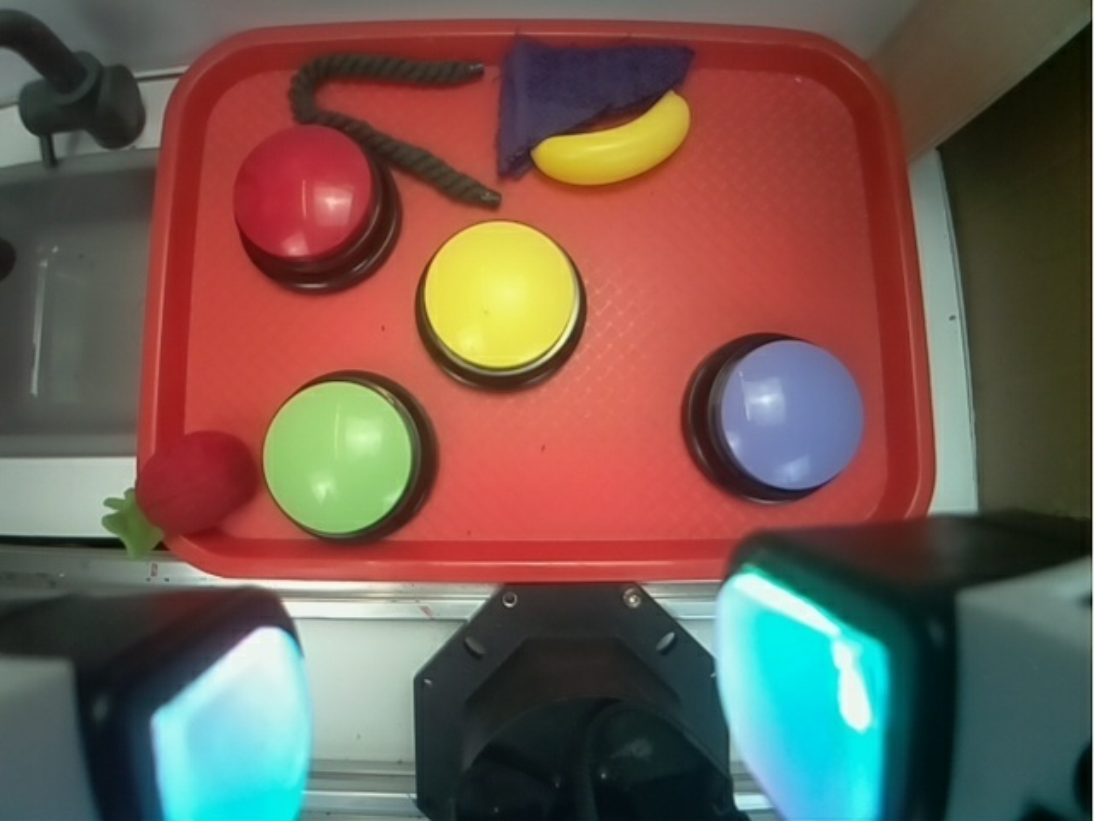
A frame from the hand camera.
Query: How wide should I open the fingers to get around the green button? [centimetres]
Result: 6.9 cm
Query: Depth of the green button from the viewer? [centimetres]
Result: 25.3 cm
